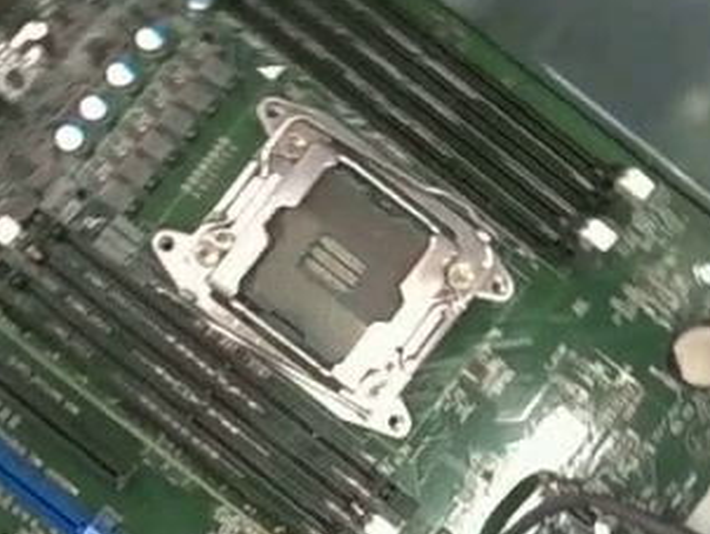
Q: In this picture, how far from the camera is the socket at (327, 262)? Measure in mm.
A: 302 millimeters
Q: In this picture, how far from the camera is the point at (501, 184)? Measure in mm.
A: 308 millimeters
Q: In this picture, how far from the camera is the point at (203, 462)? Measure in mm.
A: 293 millimeters
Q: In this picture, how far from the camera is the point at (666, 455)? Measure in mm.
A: 310 millimeters
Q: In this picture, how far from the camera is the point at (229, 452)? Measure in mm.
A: 291 millimeters
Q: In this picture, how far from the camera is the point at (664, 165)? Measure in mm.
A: 311 millimeters
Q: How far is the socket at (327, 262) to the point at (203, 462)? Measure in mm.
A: 76 millimeters
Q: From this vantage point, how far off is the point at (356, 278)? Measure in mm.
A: 303 millimeters
